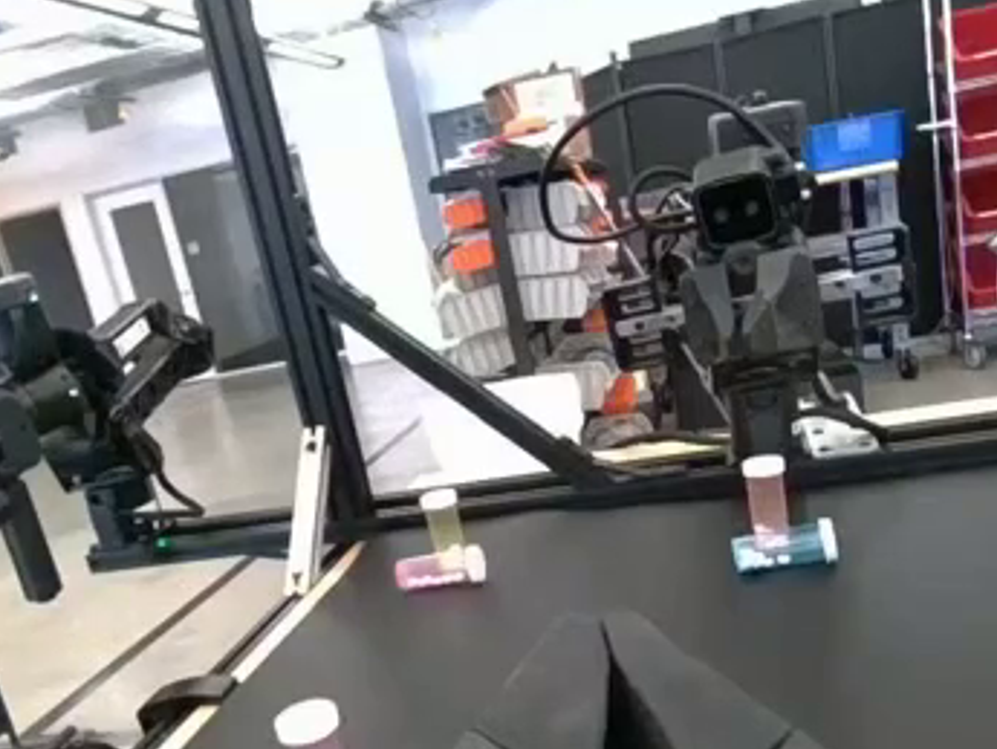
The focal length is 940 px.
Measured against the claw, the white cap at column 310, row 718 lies left.
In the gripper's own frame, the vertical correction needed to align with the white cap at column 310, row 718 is 0.18 m down.
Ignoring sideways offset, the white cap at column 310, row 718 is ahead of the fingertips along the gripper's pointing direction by 0.24 m.
